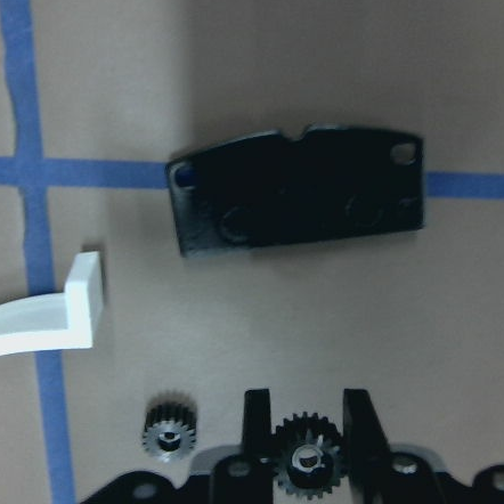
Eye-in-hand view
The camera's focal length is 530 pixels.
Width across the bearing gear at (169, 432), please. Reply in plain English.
0.020 m, roughly.
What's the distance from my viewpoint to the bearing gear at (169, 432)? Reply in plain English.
The camera is 0.214 m from the bearing gear at (169, 432).
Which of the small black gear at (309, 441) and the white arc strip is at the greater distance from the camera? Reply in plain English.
The white arc strip.
